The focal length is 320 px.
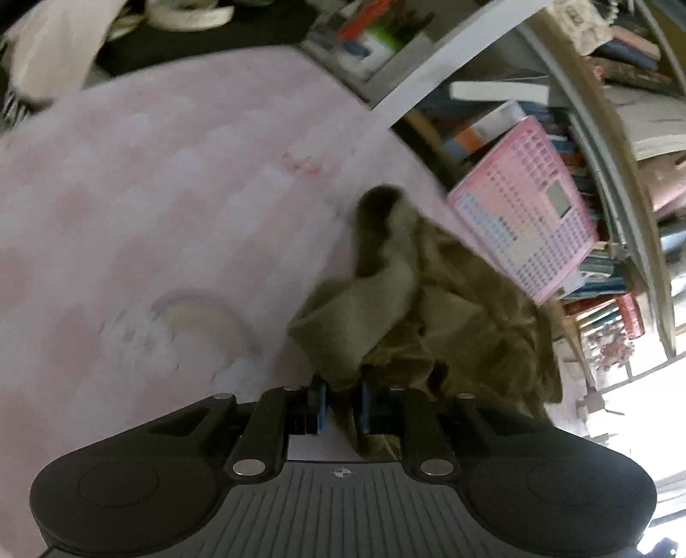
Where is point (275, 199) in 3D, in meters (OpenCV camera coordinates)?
(-0.065, -0.092, 0.293)

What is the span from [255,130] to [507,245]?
1.438 feet

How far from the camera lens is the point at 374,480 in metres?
0.057

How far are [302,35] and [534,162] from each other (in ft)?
1.604

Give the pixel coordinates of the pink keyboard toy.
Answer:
(532, 206)

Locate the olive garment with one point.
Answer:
(450, 309)

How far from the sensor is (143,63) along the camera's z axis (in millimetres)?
222

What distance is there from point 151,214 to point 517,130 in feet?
1.678

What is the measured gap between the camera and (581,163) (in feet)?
1.459

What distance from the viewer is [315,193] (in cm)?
34.4

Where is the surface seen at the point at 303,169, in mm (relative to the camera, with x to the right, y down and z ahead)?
(-48, -148, 353)

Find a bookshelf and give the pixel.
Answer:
[618,130]

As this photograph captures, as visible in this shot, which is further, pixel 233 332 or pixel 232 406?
pixel 233 332

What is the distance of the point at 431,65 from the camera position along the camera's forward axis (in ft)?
1.136

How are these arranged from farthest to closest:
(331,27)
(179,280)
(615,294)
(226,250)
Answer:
1. (615,294)
2. (331,27)
3. (226,250)
4. (179,280)

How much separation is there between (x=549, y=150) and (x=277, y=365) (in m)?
0.527

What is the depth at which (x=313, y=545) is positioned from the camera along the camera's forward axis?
0.131 feet

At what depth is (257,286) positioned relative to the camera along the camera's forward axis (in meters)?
0.233

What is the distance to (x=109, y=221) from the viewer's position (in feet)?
0.553

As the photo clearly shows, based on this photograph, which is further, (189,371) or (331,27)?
(331,27)
